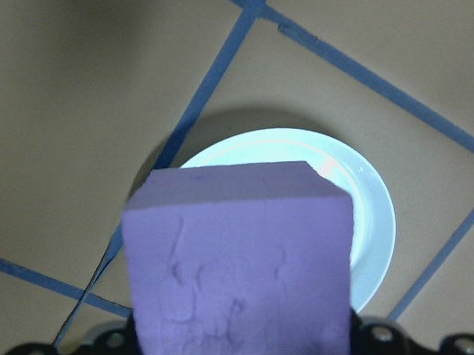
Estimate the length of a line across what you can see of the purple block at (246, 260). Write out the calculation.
True size ≈ 5.8 cm
Opposite edges: (126, 260), (349, 260)
Size in the image = 349 − 126 = 223 px
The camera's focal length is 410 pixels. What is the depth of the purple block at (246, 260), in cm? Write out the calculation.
Depth = focal length × true size / size in the image = 410 × 5.8 / 223 = 10.7 cm
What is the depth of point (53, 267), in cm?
29.6
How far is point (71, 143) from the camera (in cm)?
26.8
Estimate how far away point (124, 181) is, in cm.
28.2
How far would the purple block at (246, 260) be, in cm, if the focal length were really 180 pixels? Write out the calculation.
Depth = focal length × true size / size in the image = 180 × 5.8 / 223 = 4.7 cm
